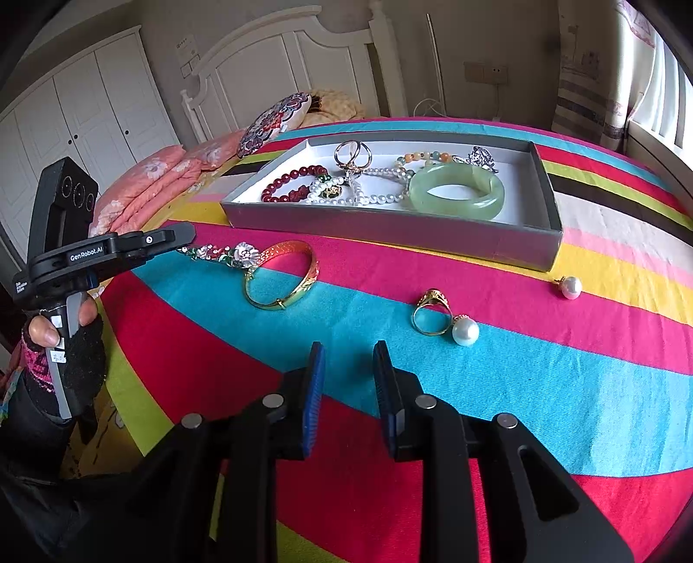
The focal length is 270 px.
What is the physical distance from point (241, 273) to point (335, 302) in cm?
9.3

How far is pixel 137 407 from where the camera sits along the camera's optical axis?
0.136m

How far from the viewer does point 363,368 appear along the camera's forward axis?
0.423 ft

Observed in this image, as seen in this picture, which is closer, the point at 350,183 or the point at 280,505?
the point at 280,505

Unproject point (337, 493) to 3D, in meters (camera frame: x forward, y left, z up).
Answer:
(0.089, 0.005, -0.089)

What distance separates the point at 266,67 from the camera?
0.982m

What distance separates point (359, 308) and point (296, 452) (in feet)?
0.322

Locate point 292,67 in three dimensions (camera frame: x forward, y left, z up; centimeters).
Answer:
(94.9, 27.4, 106.2)

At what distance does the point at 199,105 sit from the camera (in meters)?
1.329

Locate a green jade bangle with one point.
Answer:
(457,191)

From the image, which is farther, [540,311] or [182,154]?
[182,154]

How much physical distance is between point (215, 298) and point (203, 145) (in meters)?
1.804

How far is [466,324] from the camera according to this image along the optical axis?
11.9 cm

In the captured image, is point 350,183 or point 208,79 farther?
point 208,79

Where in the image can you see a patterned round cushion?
[275, 119]

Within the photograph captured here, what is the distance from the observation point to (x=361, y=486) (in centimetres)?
9.0

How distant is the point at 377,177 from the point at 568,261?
19.6 centimetres

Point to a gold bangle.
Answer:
[282,282]

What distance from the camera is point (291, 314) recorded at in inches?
6.46

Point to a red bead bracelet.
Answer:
(287,178)

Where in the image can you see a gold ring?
(431, 312)

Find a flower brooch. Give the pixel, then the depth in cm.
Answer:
(225, 256), 19.5 cm

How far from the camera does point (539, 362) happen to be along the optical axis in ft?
0.341
